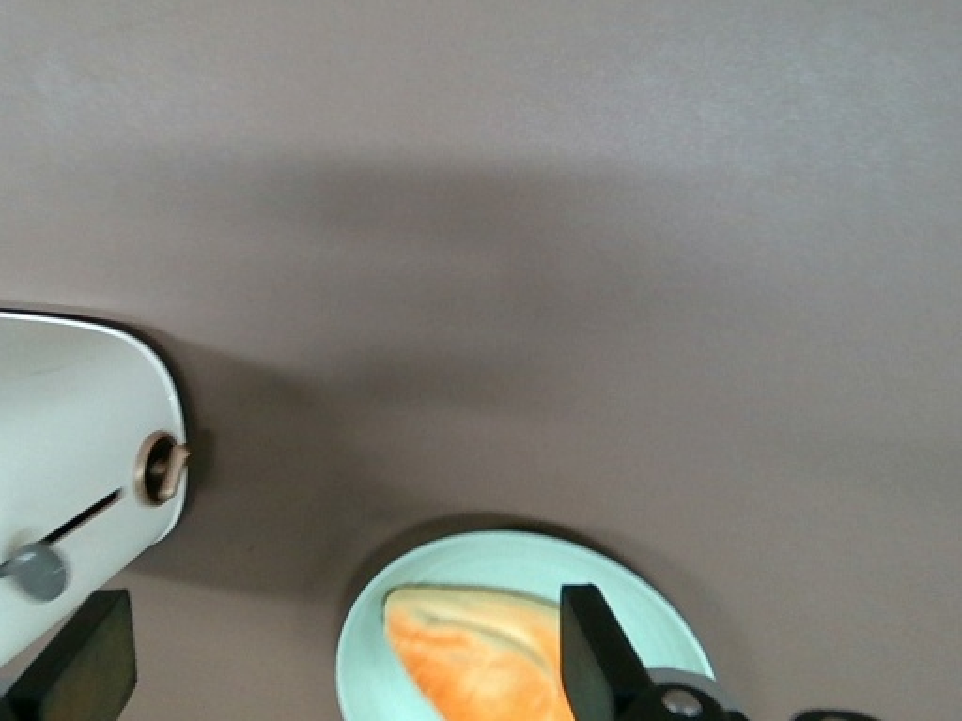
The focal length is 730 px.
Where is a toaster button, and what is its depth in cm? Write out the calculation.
Position in the image: (32, 569)
Opposite edges: (15, 552), (58, 595)
Apparent size = √((58 − 15)² + (595 − 552)²) = 61 px
True size ≈ 2.4 cm
Distance from the camera = focal length × true size ÷ apparent size = 730 × 2.4 ÷ 61 = 28.7 cm
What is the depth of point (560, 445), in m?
0.364
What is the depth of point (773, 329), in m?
0.327
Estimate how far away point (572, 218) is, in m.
0.339
